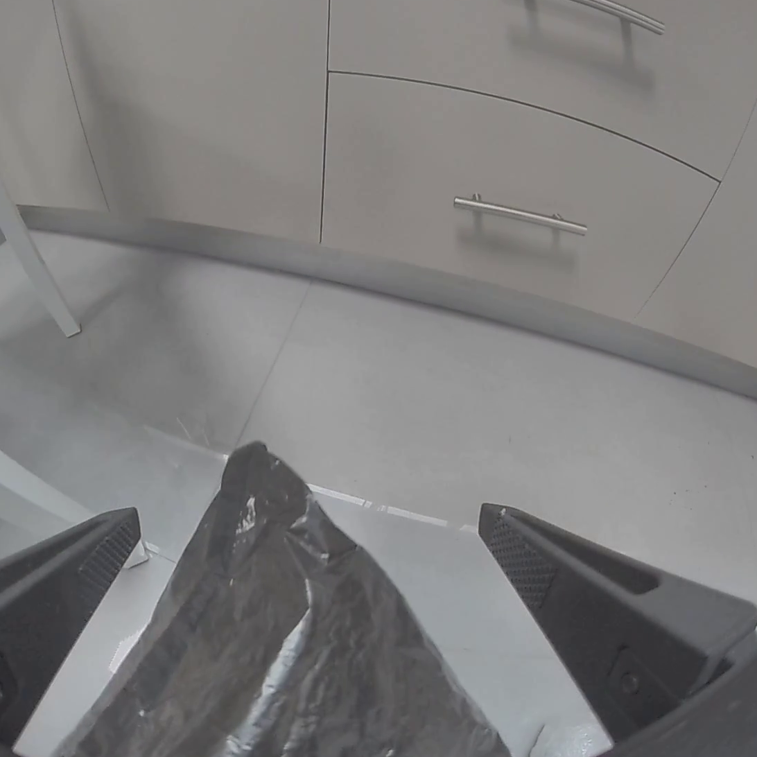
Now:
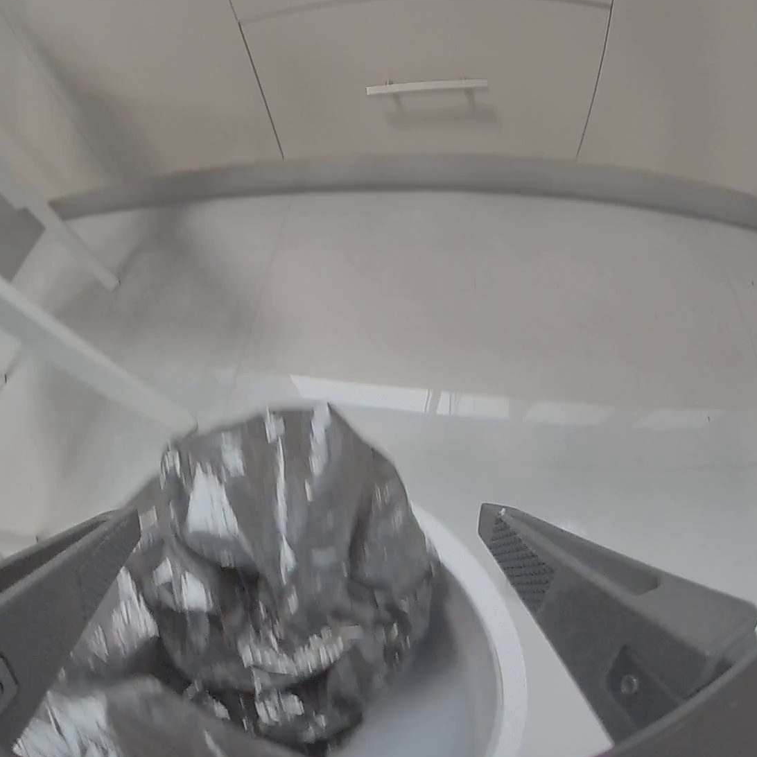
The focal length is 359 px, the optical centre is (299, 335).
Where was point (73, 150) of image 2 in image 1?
[72, 156]
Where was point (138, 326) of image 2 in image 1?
[91, 398]
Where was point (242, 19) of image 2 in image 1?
[336, 66]
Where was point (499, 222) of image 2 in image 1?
[534, 370]
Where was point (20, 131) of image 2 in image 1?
[19, 114]
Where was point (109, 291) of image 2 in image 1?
[64, 336]
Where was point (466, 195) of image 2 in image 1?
[502, 332]
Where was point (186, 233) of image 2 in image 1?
[176, 293]
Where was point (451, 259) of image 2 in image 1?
[485, 406]
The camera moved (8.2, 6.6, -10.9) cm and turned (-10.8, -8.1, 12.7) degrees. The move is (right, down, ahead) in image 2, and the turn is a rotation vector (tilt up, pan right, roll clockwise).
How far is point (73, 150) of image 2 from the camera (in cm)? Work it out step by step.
In image 1: (72, 156)
Lens distortion: too large to triangulate
Depth ≈ 60.1 cm
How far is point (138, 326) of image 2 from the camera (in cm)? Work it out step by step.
In image 1: (91, 398)
Lens distortion: too large to triangulate
Depth ≈ 60.6 cm
